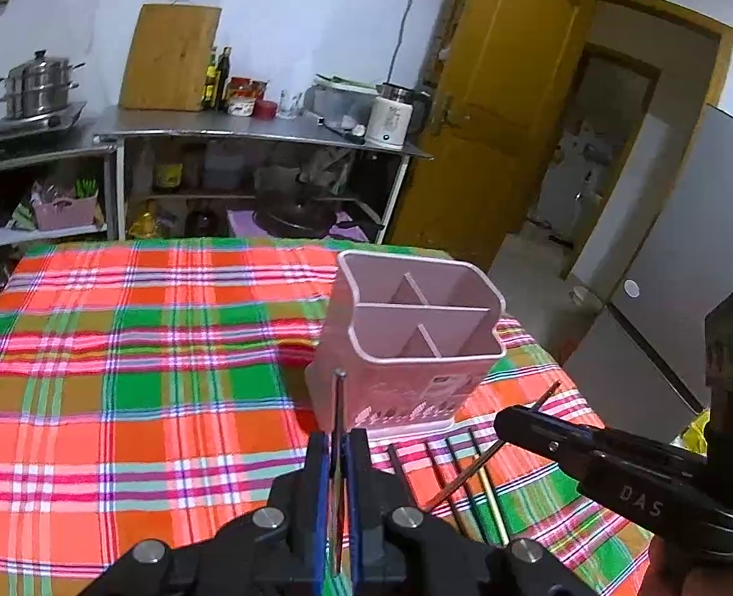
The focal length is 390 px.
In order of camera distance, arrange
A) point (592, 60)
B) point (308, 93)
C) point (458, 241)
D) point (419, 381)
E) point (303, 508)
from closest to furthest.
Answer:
1. point (303, 508)
2. point (419, 381)
3. point (308, 93)
4. point (458, 241)
5. point (592, 60)

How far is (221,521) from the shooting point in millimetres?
230

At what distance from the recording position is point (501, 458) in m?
0.357

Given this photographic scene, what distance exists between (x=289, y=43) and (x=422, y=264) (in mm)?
1426

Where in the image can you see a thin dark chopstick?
(339,412)

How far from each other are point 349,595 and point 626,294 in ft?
3.881

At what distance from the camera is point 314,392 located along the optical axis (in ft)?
1.150

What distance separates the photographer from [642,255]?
972 mm

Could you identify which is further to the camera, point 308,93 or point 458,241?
point 458,241

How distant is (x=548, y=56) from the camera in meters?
1.448

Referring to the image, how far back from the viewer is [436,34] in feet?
5.021

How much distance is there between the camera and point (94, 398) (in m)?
0.267

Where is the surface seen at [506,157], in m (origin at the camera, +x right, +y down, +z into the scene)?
(0.697, -0.703, 1.744)

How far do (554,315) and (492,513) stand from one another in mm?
2292

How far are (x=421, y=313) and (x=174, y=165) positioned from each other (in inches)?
52.13

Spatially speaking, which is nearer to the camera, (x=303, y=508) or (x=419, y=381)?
(x=303, y=508)

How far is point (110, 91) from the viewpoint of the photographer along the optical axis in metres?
1.072

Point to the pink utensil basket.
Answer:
[407, 349]

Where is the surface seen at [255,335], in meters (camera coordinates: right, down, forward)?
(-0.116, 0.039, 0.393)
